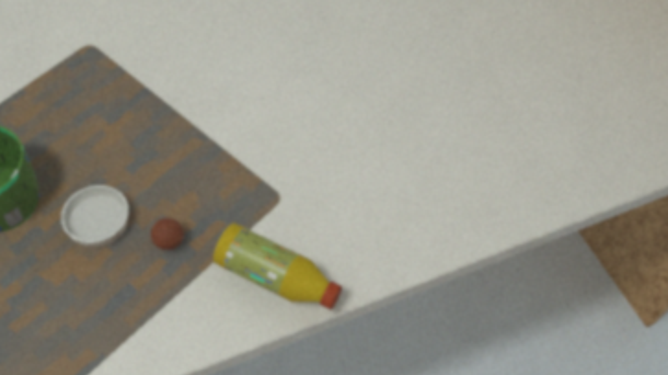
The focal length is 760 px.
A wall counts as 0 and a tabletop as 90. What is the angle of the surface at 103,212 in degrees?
90 degrees
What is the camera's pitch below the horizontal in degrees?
57 degrees
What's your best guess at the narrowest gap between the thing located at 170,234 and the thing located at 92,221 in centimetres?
3.4 centimetres
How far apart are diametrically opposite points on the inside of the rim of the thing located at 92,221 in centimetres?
7.4 centimetres
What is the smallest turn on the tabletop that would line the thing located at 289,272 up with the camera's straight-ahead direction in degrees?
66 degrees
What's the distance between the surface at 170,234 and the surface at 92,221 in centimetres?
11.1 centimetres
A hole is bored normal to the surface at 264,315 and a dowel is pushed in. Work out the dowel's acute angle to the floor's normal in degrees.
0 degrees
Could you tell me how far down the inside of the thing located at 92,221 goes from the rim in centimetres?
1.6 centimetres
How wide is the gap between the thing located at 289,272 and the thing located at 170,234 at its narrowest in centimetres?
5.0 centimetres
